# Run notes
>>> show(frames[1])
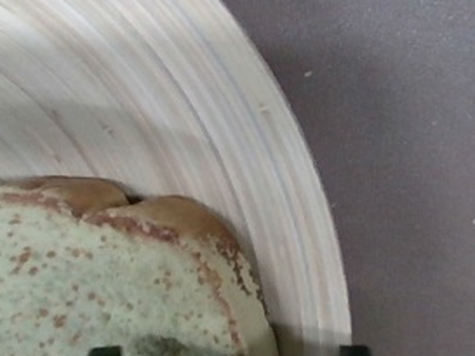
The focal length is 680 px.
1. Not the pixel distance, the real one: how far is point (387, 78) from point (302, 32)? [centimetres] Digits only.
2.8
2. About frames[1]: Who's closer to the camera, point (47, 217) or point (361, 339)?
point (47, 217)
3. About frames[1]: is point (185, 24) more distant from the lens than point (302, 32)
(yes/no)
no
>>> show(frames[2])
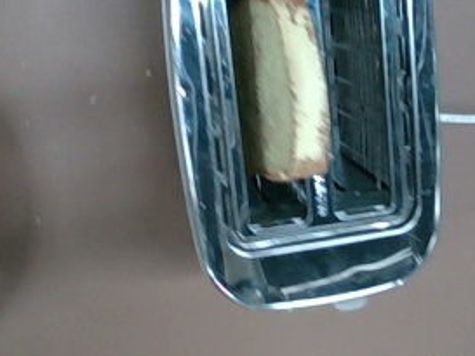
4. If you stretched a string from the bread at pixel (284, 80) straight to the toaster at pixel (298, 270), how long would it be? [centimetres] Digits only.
12.4
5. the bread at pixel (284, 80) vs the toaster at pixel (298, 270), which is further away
toaster
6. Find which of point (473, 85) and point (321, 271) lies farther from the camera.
point (473, 85)
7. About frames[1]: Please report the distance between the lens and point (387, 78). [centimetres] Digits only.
18.8
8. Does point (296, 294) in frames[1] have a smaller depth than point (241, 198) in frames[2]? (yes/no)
yes
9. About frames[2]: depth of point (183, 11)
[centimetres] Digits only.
35.8
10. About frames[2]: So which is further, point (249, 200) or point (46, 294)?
point (46, 294)
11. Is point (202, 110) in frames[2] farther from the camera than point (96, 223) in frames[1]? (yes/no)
yes
